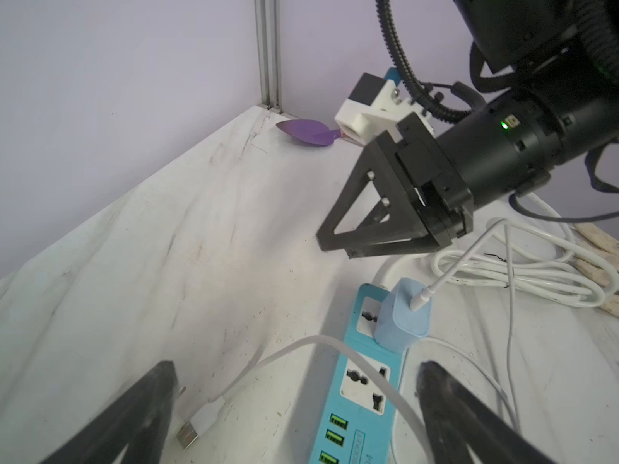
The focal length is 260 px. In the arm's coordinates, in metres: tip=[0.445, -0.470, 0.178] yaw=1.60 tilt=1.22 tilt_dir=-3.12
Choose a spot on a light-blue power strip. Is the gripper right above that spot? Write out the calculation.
Light-blue power strip: pixel (354, 430)
Where the gripper would land: (298, 436)
Offset right in the picture ≈ 0.043 m
Offset up in the picture ≈ 0.001 m
Picture right, in the arm's axes = (cos(yaw), sin(yaw)) = (cos(1.60), sin(1.60)) = (-0.029, 1.000)
Picture up, in the arm's axes = (-sin(yaw), cos(yaw)) = (-1.000, -0.029)
Move = offset right × picture right + offset up × picture up = 0.043 × (-0.029, 1.000) + 0.001 × (-1.000, -0.029) = (-0.002, 0.043) m
Target = tip + move = (0.445, -0.470) + (-0.002, 0.043) = (0.443, -0.427) m
Distance to move = √((-0.002)² + 0.043²) = 0.043 m
Lined up (within 0.02 m)? 0.043 ≥ 0.02, so no
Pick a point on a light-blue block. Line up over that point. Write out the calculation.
Light-blue block: pixel (404, 326)
Where the gripper would land: (298, 436)
Offset right in the picture ≈ 0.079 m
Offset up in the picture ≈ 0.056 m
Picture right, in the arm's axes = (cos(yaw), sin(yaw)) = (cos(1.60), sin(1.60)) = (-0.029, 1.000)
Picture up, in the arm's axes = (-sin(yaw), cos(yaw)) = (-1.000, -0.029)
Move = offset right × picture right + offset up × picture up = 0.079 × (-0.029, 1.000) + 0.056 × (-1.000, -0.029) = (-0.058, 0.077) m
Target = tip + move = (0.445, -0.470) + (-0.058, 0.077) = (0.387, -0.393) m
Distance to move = √((-0.058)² + 0.077²) = 0.096 m
Lined up before the move (within 0.02 m)? 0.096 ≥ 0.02, so no
